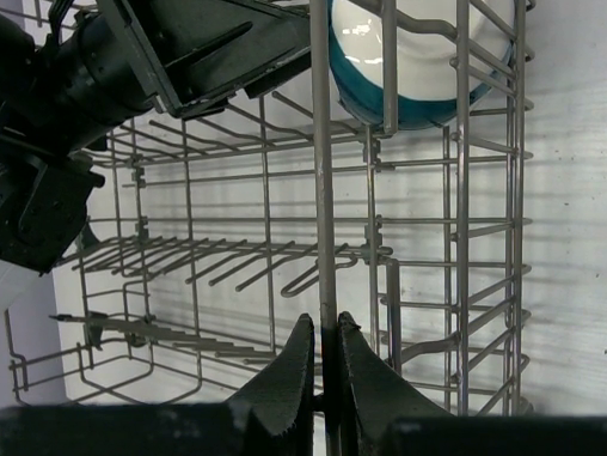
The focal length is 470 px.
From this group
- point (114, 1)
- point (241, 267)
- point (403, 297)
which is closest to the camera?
point (114, 1)

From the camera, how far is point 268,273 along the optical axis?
438mm

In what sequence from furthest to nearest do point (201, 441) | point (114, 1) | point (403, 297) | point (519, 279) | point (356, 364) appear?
point (403, 297), point (519, 279), point (114, 1), point (356, 364), point (201, 441)

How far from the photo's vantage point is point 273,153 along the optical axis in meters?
0.429

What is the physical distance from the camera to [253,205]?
0.455 metres

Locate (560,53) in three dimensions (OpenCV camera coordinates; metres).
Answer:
(0.155, -0.105, 0.277)

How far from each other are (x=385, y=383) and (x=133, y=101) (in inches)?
9.18

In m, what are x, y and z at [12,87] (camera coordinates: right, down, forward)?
(-0.156, -0.075, 0.265)

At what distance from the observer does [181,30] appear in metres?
0.234

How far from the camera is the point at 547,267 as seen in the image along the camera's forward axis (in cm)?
29.5

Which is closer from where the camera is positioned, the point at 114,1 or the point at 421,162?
the point at 114,1

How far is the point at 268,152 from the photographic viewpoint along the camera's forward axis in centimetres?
42.9

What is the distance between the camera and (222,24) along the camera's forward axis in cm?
22.9

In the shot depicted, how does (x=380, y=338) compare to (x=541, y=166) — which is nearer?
(x=541, y=166)

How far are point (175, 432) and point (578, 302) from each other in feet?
1.025

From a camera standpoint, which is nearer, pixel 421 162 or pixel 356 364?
pixel 356 364

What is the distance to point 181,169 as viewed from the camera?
0.515m

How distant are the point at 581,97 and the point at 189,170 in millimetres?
370

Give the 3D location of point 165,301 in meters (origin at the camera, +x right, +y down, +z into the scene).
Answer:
(-0.163, 0.087, 0.564)

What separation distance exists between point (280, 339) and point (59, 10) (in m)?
0.311

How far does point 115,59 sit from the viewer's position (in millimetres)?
253

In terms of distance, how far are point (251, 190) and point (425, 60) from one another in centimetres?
26.6

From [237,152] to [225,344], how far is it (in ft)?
0.648
